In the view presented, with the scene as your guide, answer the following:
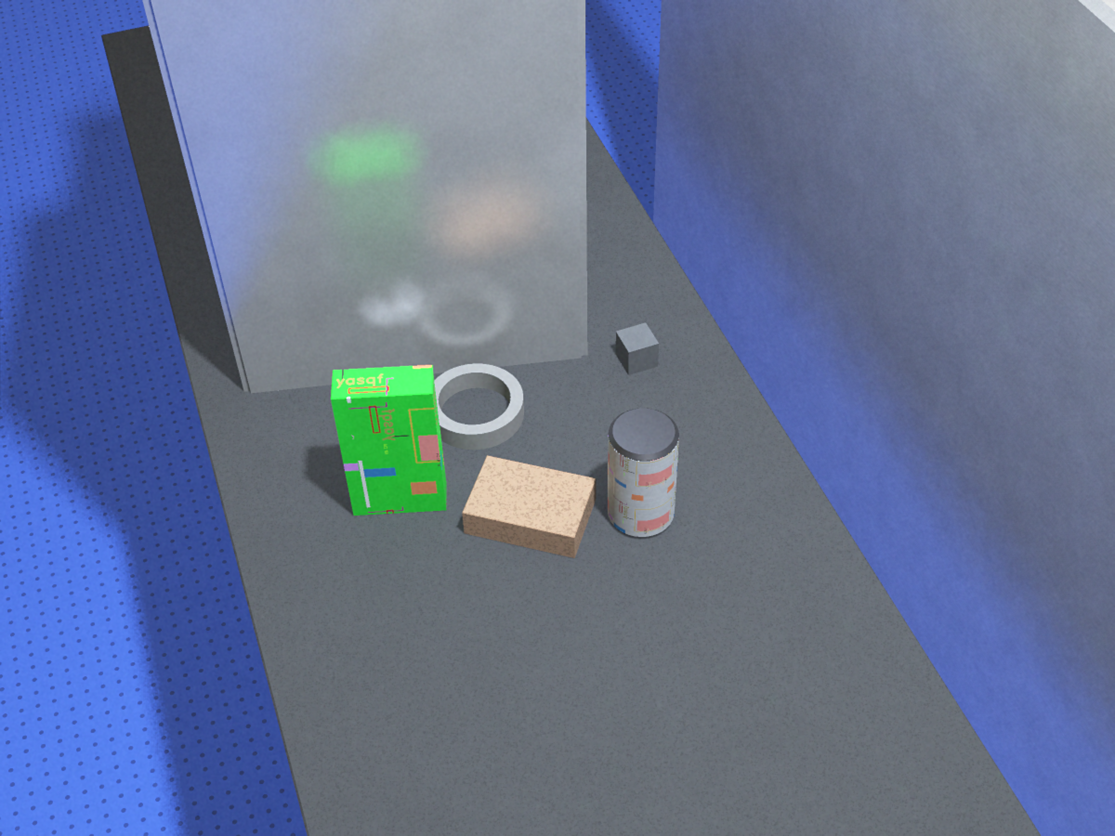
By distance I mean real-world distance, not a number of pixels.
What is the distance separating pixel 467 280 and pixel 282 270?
0.613 feet

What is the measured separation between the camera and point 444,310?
150.1cm

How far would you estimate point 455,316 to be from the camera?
59.40 inches

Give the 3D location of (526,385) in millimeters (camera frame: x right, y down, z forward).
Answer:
(-34, -35, 1551)

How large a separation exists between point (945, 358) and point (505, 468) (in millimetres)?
624

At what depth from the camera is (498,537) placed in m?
1.40

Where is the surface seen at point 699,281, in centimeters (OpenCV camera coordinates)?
(24.8, -23.8, 252.0)

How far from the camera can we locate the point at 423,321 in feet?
4.95

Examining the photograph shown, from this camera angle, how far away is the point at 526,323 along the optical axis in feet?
5.02

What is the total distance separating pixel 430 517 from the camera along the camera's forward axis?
143.0 centimetres

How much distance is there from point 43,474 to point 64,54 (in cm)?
133.6

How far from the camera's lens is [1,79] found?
3.34 meters

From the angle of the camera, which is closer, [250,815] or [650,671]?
[650,671]

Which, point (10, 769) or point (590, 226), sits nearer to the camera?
point (590, 226)

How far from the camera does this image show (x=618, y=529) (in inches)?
55.45

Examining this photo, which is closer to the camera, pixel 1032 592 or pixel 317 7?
pixel 317 7

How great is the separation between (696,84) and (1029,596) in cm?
100.1
